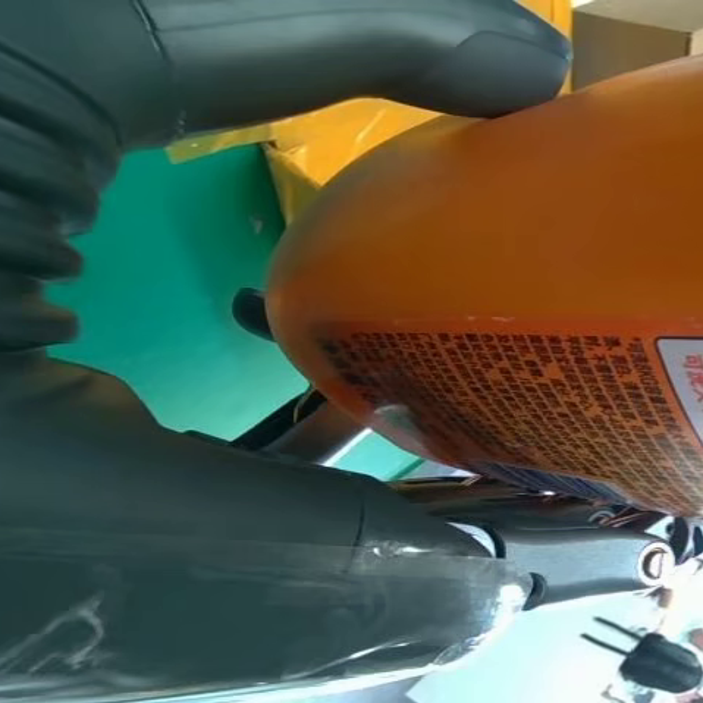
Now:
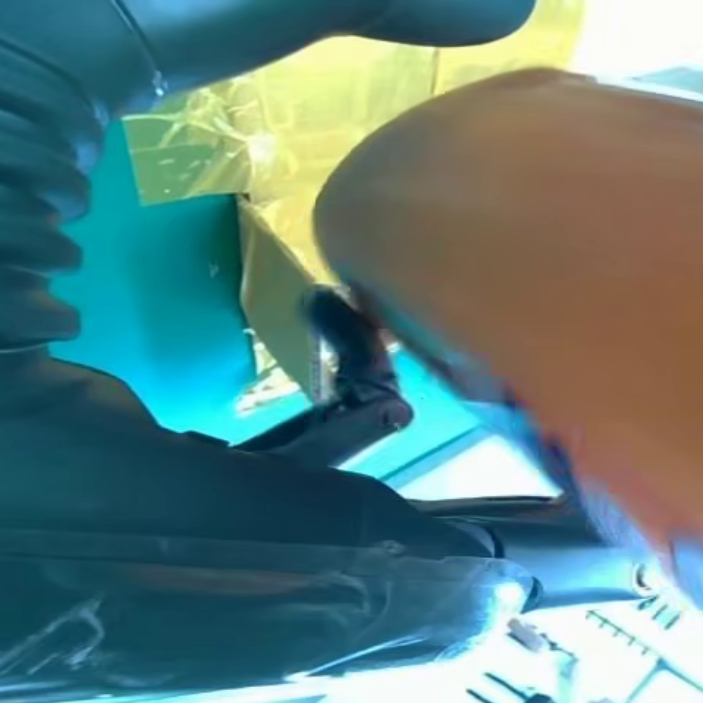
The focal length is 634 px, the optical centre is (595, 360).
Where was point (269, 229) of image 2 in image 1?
[302, 173]
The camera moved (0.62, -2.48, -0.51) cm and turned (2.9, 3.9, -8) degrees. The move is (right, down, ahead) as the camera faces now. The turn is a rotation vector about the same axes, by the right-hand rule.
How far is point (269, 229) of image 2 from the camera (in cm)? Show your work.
In image 1: (302, 173)
Lens distortion: small
Corrected for the turn = (302, 173) rotated by (-2.9, -3.9, 8) degrees = (281, 159)
Parallax in y = 159 − 229 = -70 px
Pixels from centre = 159 − 360 = -201 px
Depth = (focal length × move down − pixels from centre × move ahead) ÷ parallax = (634 × (-2.48) − (-201) × (-0.51)) ÷ (-70) = (-1572.32 − 102.51) ÷ (-70) = -1674.83 ÷ (-70) = 23.9 cm
